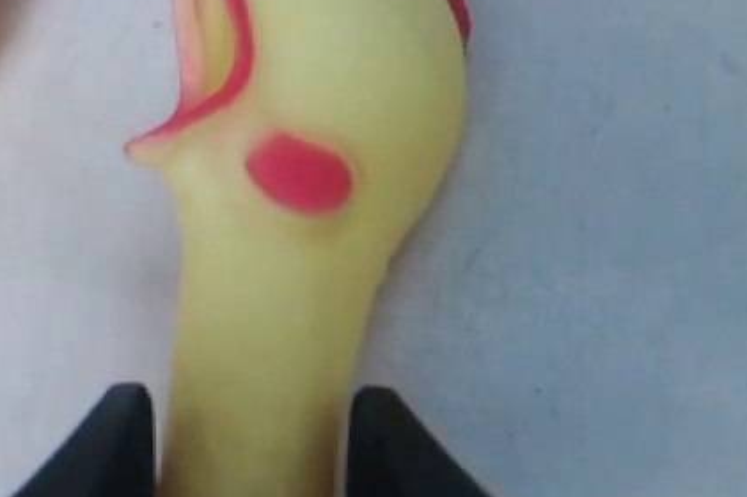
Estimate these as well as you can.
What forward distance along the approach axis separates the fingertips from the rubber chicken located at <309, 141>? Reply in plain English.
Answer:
Close to 1.1 cm.
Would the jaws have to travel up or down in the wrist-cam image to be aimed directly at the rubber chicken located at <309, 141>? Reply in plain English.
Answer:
Move up in the image.
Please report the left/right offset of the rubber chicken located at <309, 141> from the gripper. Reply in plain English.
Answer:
Close to 0.7 cm to the right.
